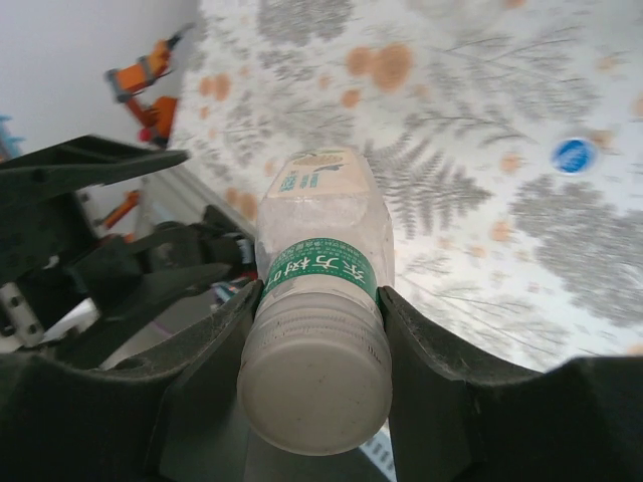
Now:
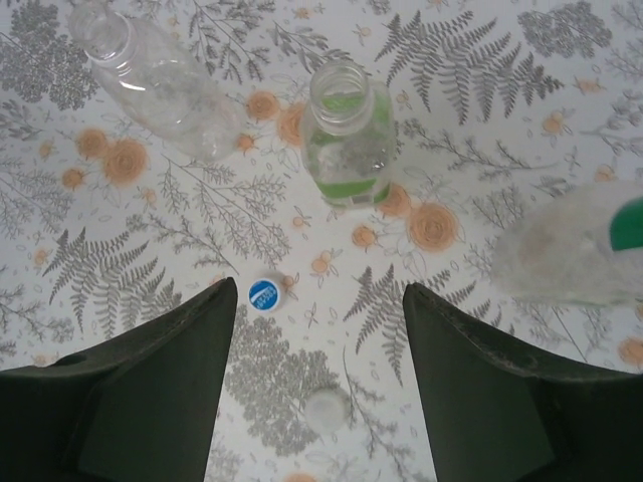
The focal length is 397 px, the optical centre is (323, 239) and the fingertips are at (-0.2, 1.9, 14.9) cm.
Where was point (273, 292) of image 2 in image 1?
[582, 152]
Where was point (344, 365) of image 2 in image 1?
out of view
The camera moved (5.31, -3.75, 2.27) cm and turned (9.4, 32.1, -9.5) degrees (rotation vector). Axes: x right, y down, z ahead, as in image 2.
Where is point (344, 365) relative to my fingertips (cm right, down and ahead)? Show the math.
Match in image 1: out of view, so can't triangulate
Depth by eye ≈ 32.2 cm
Right of the camera = (x - centre x) × depth / focal length = (344 - 323) × 32.2 / 397 = 1.7 cm
Down from the camera = (y - centre y) × depth / focal length = (365 - 239) × 32.2 / 397 = 10.2 cm
Offset = (right, down, depth) - fingertips = (1.7, 10.2, 32.2) - (-0.2, 1.9, 14.9) = (1.9, 8.3, 17.3) cm
Is that point where the fingertips would close? no
